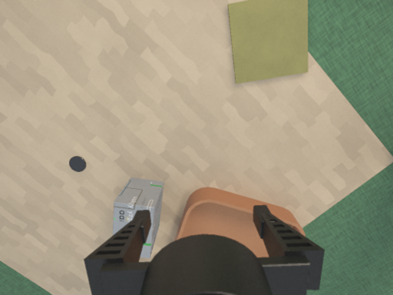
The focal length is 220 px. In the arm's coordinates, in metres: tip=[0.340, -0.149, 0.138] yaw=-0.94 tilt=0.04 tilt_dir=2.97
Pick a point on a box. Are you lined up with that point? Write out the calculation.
Box: at (135, 201)
Spot straight below the gripper: (201, 168)
Gap right in the image ≈ -0.064 m
Gap up in the image ≈ -0.011 m
Image right, in the arm's axes = (cos(yaw), sin(yaw)) = (cos(-0.94), sin(-0.94)) = (0.590, -0.808)
Image up, in the arm's axes = (-sin(yaw), cos(yaw)) = (0.808, 0.590)
Move = gap right * image right + gap up * image up = -0.064 * (0.590, -0.808) + (-0.011) * (0.808, 0.590) = (-0.047, 0.045) m
Goal = tip + move = (0.340, -0.149) + (-0.047, 0.045) = (0.293, -0.104) m
Distance to move = sqrt((-0.047)^2 + 0.045^2) = 0.065 m
Lined up (within 0.02 m)? 0.065 >= 0.02, so no
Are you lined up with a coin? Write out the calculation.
Coin: at (78, 164)
Spot straight below the gripper: (201, 168)
Gap right in the image ≈ -0.141 m
Gap up in the image ≈ 0.012 m
Image right, in the arm's axes = (cos(yaw), sin(yaw)) = (cos(-0.94), sin(-0.94)) = (0.590, -0.808)
Image up, in the arm's axes = (-sin(yaw), cos(yaw)) = (0.808, 0.590)
Move = gap right * image right + gap up * image up = -0.141 * (0.590, -0.808) + 0.012 * (0.808, 0.590) = (-0.073, 0.121) m
Goal = tip + move = (0.340, -0.149) + (-0.073, 0.121) = (0.267, -0.028) m
Distance to move = sqrt((-0.073)^2 + 0.121^2) = 0.141 m
Lined up (within 0.02 m)? 0.141 >= 0.02, so no
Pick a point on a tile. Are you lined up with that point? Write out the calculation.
Tile: at (268, 38)
Spot straight below the gripper: (201, 168)
Gap right in the image ≈ 0.069 m
Gap up in the image ≈ 0.130 m
Image right, in the arm's axes = (cos(yaw), sin(yaw)) = (cos(-0.94), sin(-0.94)) = (0.590, -0.808)
Image up, in the arm's axes = (-sin(yaw), cos(yaw)) = (0.808, 0.590)
Move = gap right * image right + gap up * image up = 0.069 * (0.590, -0.808) + 0.130 * (0.808, 0.590) = (0.146, 0.021) m
Goal = tip + move = (0.340, -0.149) + (0.146, 0.021) = (0.486, -0.128) m
Distance to move = sqrt(0.146^2 + 0.021^2) = 0.148 m
Lined up (within 0.02 m)? 0.148 >= 0.02, so no
